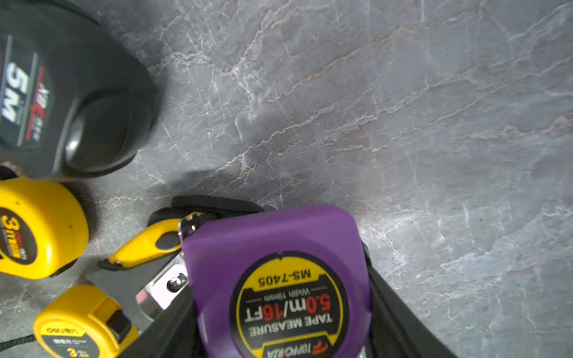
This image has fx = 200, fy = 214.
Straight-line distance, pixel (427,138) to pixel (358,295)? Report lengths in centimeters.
Roughly 8.6cm.
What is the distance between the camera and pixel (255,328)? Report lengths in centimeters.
Roughly 7.0cm.
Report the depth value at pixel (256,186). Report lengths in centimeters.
Roughly 12.4cm.
